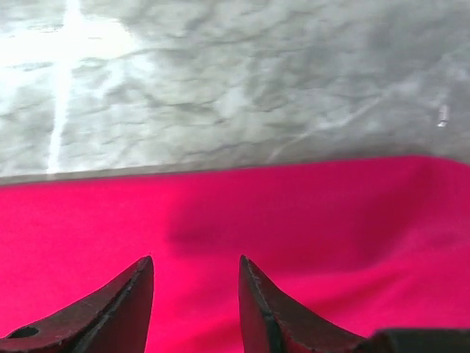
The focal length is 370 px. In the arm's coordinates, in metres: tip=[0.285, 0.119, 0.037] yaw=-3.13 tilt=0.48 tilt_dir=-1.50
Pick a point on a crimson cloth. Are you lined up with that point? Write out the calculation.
Crimson cloth: at (388, 242)
Spot straight below the gripper: (198, 243)
Error right in the image ≈ 0.087 m
Error up in the image ≈ 0.001 m
Image right, in the arm's axes = (cos(yaw), sin(yaw)) = (cos(-3.13), sin(-3.13)) = (-1.000, -0.012)
Image up, in the arm's axes = (-sin(yaw), cos(yaw)) = (0.012, -1.000)
Move = error right × image right + error up × image up = 0.087 × (-1.000, -0.012) + 0.001 × (0.012, -1.000) = (-0.087, -0.002) m
Target = tip + move = (0.285, 0.119) + (-0.087, -0.002) = (0.198, 0.117) m
Distance to move = √((-0.087)² + (-0.002)²) = 0.087 m
Lined up (within 0.02 m)? 0.087 ≥ 0.02, so no
